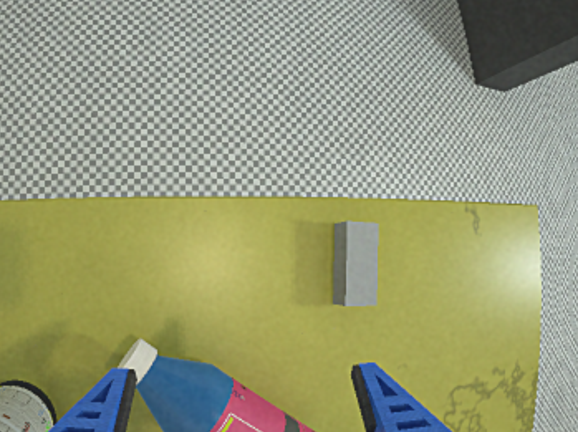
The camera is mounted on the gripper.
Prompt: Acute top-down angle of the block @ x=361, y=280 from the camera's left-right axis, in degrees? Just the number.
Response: 89

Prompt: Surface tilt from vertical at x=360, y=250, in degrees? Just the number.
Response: 90

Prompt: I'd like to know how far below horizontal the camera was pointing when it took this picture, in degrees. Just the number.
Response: 69

